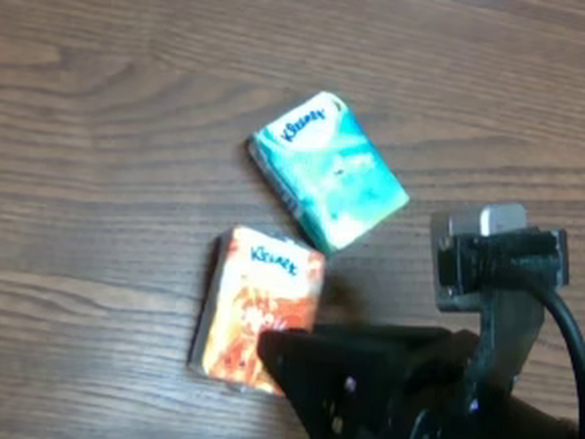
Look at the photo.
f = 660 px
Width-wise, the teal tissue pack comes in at 5.5 cm.
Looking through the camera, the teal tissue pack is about 33.7 cm away.
